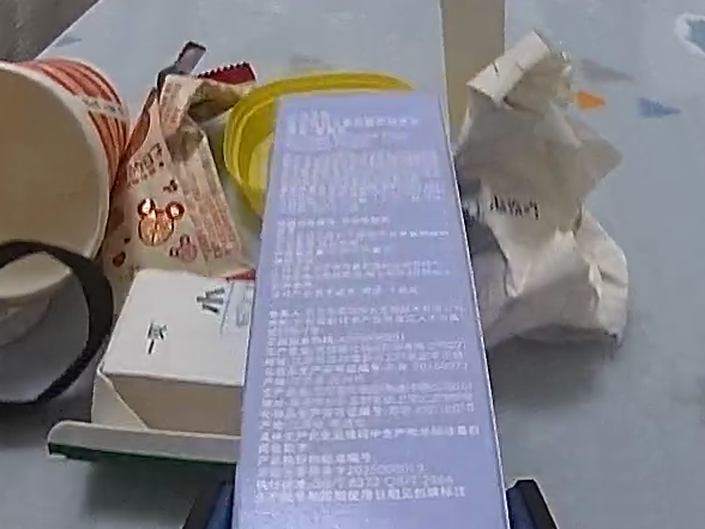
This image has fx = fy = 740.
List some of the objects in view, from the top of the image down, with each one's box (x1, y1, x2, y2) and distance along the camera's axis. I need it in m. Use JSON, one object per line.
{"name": "crumpled white paper", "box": [456, 35, 629, 347], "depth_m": 0.174}
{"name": "yellow round lid", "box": [222, 71, 412, 217], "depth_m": 0.259}
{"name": "snack wrapper", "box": [100, 74, 252, 307], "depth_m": 0.225}
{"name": "small white box", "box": [92, 270, 255, 437], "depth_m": 0.175}

